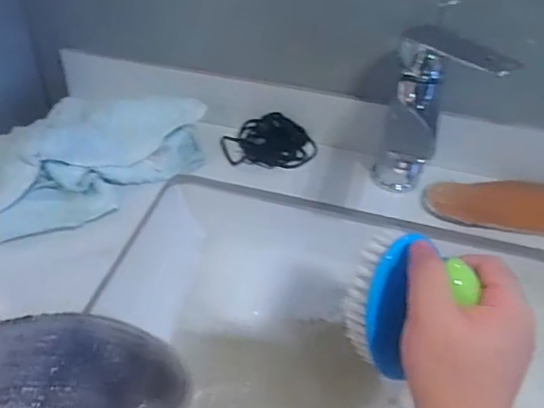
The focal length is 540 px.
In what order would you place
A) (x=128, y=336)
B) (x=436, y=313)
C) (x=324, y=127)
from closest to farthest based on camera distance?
(x=436, y=313)
(x=128, y=336)
(x=324, y=127)

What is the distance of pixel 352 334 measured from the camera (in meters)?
0.398

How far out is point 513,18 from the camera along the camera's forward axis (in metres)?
0.801

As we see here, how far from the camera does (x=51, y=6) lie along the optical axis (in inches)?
23.72

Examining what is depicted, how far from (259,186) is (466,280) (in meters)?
0.260

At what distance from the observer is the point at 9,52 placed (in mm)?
587

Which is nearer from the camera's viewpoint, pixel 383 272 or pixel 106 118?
pixel 383 272

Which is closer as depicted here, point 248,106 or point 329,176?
point 329,176

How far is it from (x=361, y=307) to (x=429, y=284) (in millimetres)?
60

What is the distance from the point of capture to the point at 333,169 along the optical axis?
0.564m

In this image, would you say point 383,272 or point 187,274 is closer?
point 383,272

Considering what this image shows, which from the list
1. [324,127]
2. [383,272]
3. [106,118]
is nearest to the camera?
[383,272]

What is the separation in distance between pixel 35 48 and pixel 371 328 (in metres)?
0.497

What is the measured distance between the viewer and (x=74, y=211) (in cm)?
48.6

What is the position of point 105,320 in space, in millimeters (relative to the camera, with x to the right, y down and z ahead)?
(-128, 90, 412)

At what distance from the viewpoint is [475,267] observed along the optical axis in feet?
1.159

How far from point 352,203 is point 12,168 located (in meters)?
0.317

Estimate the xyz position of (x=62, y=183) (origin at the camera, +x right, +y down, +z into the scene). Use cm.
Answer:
(-19.2, -1.9, 48.6)

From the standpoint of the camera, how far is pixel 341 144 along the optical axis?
599 millimetres

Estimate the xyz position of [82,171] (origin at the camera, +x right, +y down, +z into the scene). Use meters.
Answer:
(-0.177, -0.030, 0.496)

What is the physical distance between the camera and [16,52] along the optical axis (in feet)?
1.951

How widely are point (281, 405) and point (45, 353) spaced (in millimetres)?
198

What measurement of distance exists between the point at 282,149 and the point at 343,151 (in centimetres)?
6.5
